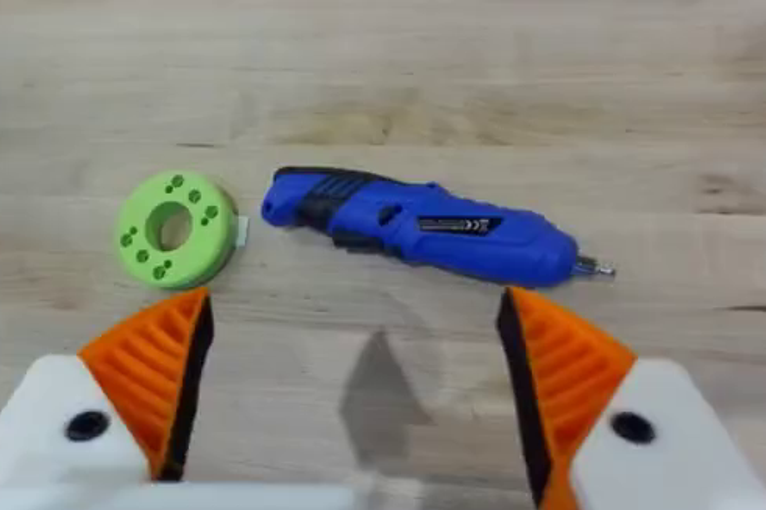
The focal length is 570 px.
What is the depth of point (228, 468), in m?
0.39
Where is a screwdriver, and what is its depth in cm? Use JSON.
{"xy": [425, 234], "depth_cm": 35.2}
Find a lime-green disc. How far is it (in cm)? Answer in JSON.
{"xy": [172, 231], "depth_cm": 43.1}
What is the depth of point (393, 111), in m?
0.42
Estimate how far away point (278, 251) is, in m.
0.41
